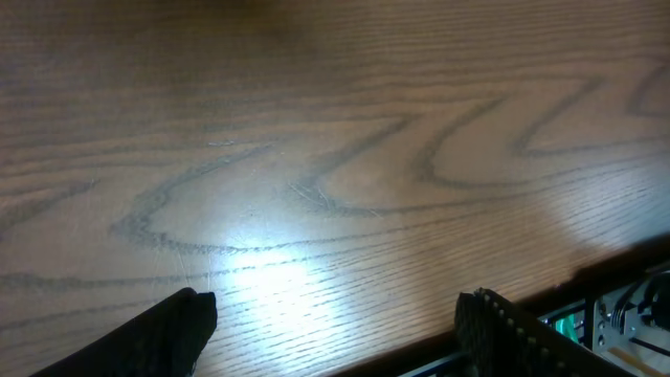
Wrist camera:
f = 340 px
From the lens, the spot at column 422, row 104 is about 258mm away.
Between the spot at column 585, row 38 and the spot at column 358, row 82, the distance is 215mm.
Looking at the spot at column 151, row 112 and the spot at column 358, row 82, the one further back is the spot at column 358, row 82.
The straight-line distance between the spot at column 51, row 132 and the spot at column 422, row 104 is 238mm.
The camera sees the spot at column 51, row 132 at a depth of 191mm.
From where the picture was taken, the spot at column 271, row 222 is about 242mm away.
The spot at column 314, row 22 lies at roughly 222mm from the camera.
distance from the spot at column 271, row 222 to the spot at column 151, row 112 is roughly 103mm
